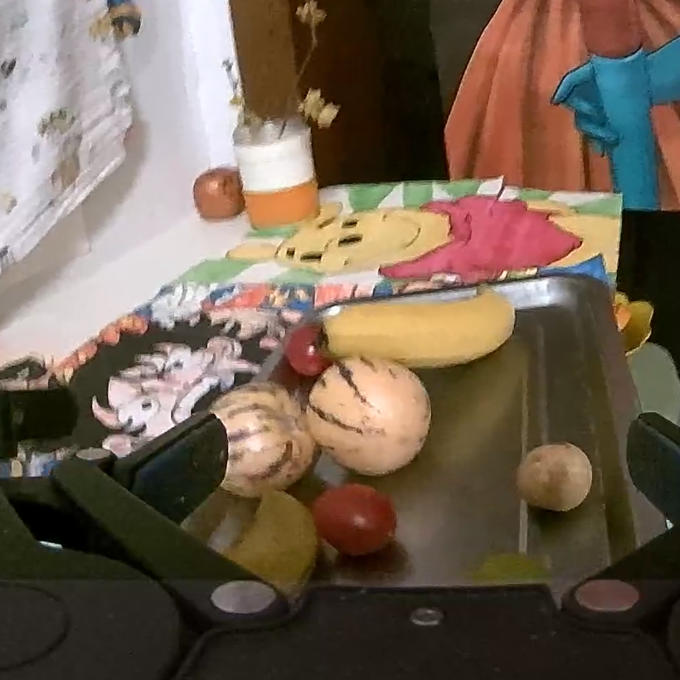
**Question:** Cutting away the image from the top down, is the painting gone before the red tomato at (356,519)?
**Answer:** yes

**Question:** With equal real widths, which would appear wider in the image: the banana or the yellow fruit at (275,540)?
**Answer:** the yellow fruit

**Question:** If you ran np.flipud on the photo, which side would the painting appear on, left or right?
**Answer:** right

**Question:** If the arm picks up objects in order from the left of the image to the right, which does it grab first, the painting or the yellow fruit at (275,540)?
**Answer:** the yellow fruit

**Question:** To narrow the gap between the small brown fruit at (555,475) and the banana by nudging only the banana, which side of the banana do you touch, right or left, in the camera's view?
**Answer:** left

**Question:** If the arm reached for the image centre instead of the small brown fruit at (555,475), which way would it be off from the small brown fruit at (555,475), right or left?
**Answer:** left

